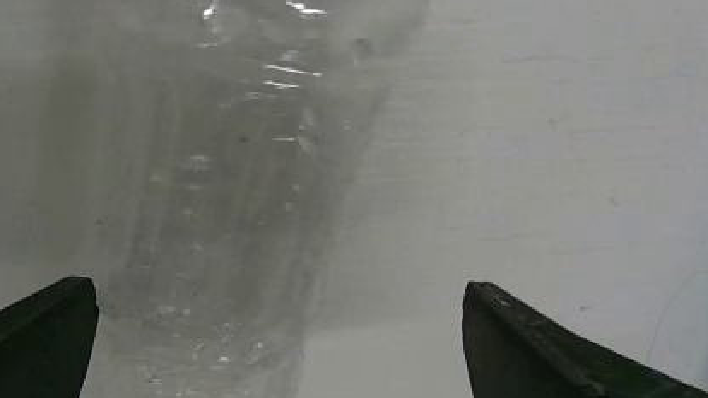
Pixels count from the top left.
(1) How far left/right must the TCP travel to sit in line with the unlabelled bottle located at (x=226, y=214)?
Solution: left 1.7cm
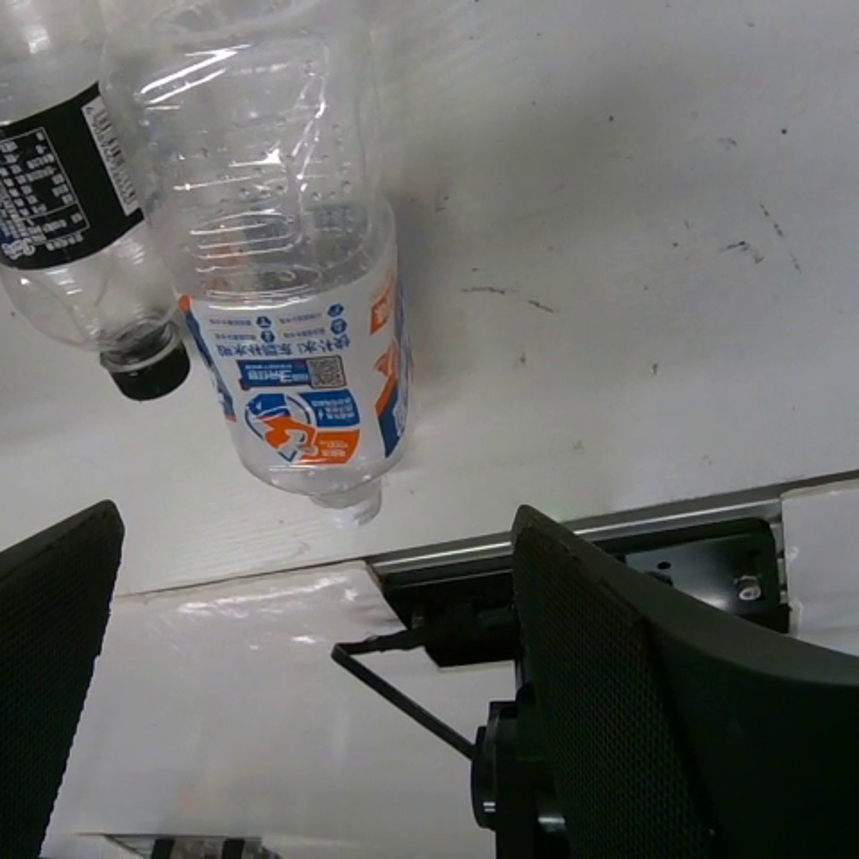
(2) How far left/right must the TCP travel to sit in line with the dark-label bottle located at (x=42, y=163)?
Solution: left 7.6cm
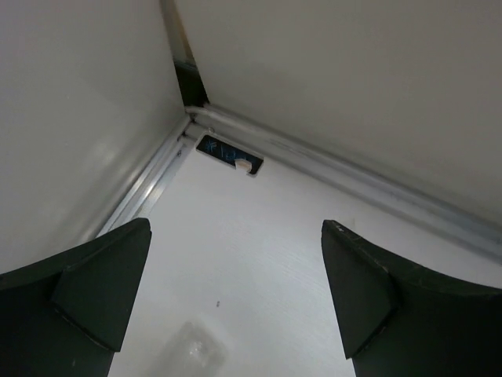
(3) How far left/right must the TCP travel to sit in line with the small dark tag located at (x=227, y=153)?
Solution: left 2.5cm
